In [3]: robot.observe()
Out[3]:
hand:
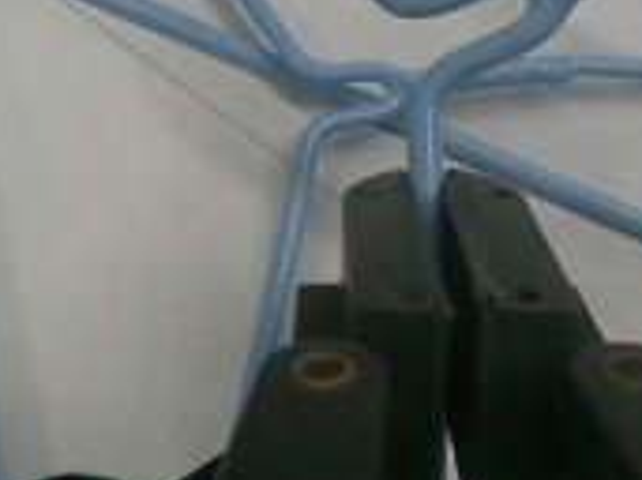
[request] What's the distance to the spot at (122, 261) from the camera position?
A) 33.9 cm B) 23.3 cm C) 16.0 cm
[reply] C
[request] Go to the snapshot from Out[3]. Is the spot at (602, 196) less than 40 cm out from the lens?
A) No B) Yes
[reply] B
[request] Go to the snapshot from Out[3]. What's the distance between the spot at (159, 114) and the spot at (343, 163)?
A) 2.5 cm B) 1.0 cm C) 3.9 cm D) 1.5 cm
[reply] C
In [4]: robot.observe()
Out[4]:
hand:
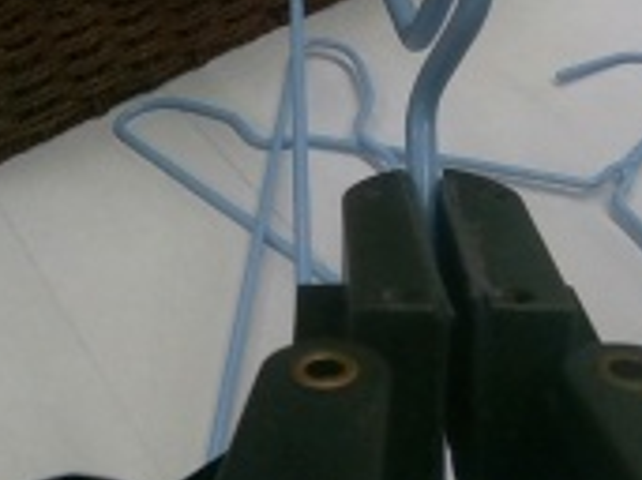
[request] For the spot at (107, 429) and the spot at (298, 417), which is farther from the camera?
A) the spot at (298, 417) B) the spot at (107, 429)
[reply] B
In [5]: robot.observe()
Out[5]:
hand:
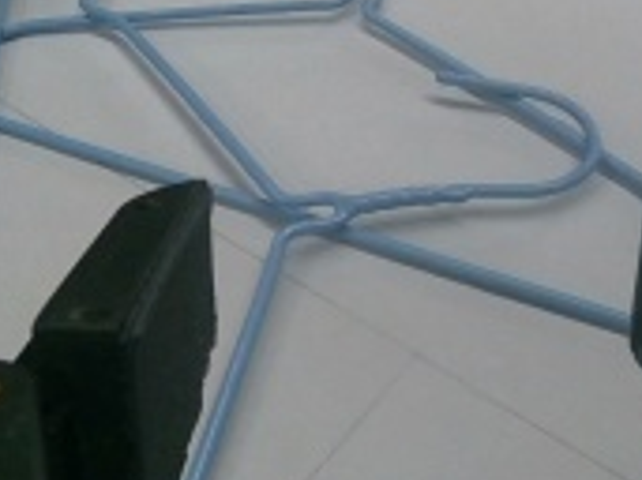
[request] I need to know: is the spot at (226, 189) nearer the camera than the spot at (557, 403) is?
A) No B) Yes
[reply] A
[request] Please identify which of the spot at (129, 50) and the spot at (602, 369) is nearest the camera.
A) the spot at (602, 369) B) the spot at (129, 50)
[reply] A
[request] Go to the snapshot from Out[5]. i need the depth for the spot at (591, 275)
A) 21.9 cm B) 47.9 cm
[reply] A
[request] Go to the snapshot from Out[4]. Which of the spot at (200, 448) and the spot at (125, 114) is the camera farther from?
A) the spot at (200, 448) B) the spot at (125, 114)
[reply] B
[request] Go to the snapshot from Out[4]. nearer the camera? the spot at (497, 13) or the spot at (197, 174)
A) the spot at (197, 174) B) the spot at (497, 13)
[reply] A
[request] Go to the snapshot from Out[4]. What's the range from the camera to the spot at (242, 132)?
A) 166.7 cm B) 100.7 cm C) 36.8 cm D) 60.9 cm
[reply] C
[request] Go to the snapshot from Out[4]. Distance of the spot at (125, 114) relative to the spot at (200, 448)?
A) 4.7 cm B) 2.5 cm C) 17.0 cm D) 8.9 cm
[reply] C
